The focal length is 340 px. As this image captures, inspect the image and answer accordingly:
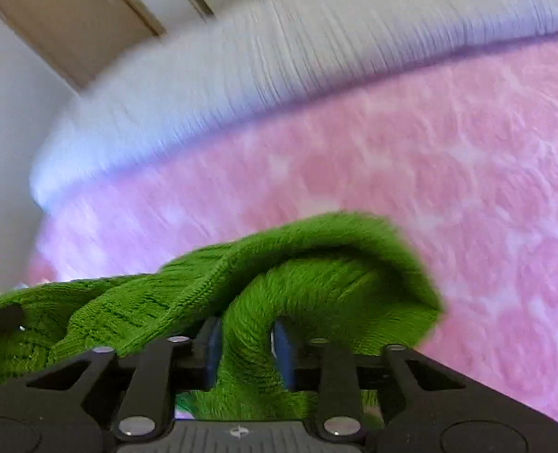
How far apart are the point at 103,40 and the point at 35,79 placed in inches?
22.28

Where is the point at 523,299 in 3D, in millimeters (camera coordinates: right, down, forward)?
(332, 89, 375)

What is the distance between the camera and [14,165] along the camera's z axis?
1.635m

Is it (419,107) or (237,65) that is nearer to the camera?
(419,107)

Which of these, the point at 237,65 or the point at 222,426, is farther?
the point at 237,65

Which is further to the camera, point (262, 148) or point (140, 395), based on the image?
point (262, 148)

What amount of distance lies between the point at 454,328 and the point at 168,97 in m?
0.898

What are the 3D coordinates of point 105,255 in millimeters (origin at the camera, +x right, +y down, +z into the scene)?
(-463, 73, 847)

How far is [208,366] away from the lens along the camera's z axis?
0.290 ft

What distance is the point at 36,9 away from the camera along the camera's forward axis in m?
1.412

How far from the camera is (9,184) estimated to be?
1601mm

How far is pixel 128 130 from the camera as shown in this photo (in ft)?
3.035

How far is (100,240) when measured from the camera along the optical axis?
90.5 cm

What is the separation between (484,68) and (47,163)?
4.873 feet

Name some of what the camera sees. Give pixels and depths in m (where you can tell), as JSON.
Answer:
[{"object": "door", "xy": [59, 3], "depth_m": 1.421}, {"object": "green knitted sweater", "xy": [336, 257]}, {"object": "pink bedspread", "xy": [475, 164], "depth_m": 0.518}]

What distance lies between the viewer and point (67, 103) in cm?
197.5

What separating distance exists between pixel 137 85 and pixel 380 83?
827mm

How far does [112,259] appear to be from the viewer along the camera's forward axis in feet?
2.698
